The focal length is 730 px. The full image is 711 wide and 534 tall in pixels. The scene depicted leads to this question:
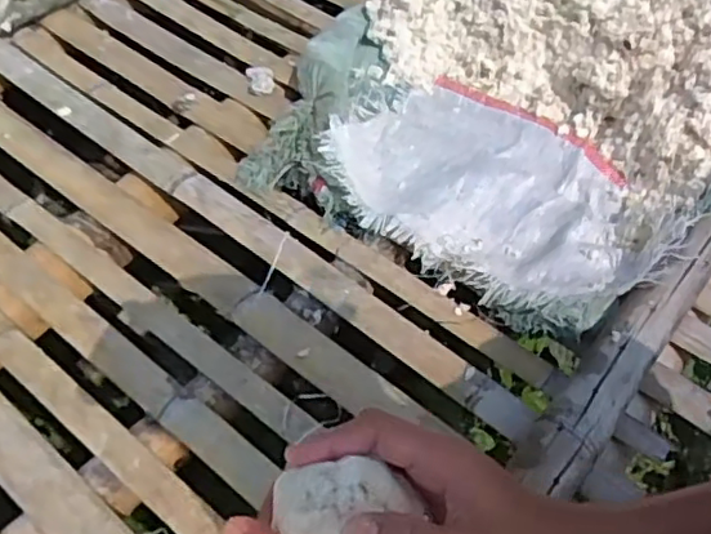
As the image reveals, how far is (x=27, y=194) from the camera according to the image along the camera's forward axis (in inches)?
36.08

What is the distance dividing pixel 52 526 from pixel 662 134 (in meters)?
0.72

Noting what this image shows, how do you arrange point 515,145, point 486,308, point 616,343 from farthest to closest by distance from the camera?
point 515,145
point 486,308
point 616,343

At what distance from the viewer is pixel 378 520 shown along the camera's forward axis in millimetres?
329

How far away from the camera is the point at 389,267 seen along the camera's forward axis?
0.80m

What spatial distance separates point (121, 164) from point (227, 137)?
0.13 meters

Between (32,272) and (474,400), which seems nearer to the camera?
(474,400)

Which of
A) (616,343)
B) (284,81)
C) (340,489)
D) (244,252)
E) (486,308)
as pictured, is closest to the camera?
(340,489)

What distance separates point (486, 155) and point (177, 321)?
15.87 inches

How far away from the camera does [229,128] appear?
969 millimetres

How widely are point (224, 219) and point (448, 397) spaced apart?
1.090 feet

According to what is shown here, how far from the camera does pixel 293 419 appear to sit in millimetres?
689

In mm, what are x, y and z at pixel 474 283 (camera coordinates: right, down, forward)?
(125, 17, 744)

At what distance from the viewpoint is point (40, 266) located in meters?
0.84

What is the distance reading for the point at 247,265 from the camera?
0.81 metres

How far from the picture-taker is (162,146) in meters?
0.96

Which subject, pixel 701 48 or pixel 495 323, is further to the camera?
pixel 701 48

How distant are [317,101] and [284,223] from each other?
155 mm

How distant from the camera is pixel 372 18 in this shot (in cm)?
103.2

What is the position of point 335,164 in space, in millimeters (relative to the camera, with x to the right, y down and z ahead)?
(-18, -114, 825)

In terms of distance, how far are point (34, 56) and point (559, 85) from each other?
716mm

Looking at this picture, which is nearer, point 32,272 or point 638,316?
point 638,316

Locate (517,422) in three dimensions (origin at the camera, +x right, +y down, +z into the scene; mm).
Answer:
(149, 142, 654)
